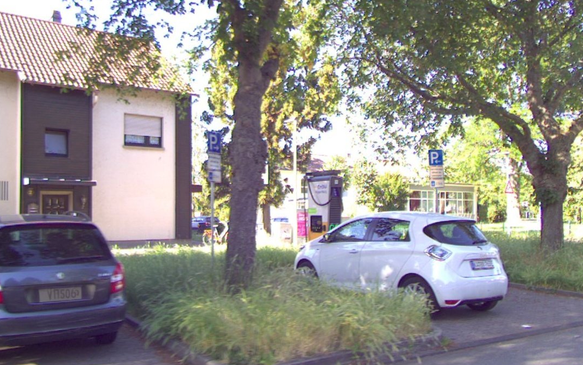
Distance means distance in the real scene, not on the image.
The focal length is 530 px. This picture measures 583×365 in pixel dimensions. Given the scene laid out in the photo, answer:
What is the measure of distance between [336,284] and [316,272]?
861 mm

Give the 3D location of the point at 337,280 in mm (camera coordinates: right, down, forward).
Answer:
(661, 1392, 7910)

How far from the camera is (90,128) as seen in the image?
21.3m

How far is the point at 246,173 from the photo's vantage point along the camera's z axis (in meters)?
8.31

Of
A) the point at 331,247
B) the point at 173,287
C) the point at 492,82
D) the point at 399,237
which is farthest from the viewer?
the point at 492,82

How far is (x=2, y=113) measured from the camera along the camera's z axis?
63.2 feet

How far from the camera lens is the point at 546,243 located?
43.9 feet

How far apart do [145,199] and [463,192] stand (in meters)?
48.6

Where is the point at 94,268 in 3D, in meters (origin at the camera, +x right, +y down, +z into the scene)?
(-2.08, 0.87, 5.48)

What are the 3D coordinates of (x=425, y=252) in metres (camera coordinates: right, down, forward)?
(1.96, 1.00, 8.06)

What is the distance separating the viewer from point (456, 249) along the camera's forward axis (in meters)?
8.01

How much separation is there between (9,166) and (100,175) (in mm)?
3490

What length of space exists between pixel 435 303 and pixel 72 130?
16.1 metres

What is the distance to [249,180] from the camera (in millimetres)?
8284

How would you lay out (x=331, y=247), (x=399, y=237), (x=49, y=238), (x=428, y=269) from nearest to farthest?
1. (x=49, y=238)
2. (x=428, y=269)
3. (x=399, y=237)
4. (x=331, y=247)

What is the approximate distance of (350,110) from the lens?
1793 centimetres

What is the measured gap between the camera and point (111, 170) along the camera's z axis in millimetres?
21833

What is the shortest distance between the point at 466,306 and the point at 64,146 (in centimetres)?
1659

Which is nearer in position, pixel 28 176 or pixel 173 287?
pixel 173 287

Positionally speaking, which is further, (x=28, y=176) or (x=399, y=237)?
(x=28, y=176)

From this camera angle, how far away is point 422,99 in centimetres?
1623

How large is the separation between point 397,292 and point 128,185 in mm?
17532

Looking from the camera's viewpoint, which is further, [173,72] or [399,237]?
[173,72]
